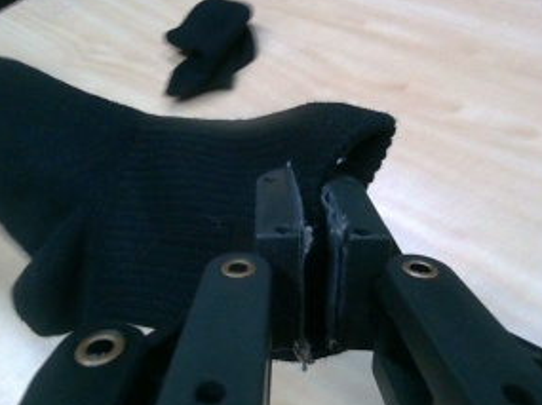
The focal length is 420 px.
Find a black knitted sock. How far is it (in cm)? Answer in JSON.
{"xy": [212, 37], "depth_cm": 34.2}
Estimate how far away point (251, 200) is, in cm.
12.0
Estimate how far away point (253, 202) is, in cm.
12.0
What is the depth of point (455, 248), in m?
0.225
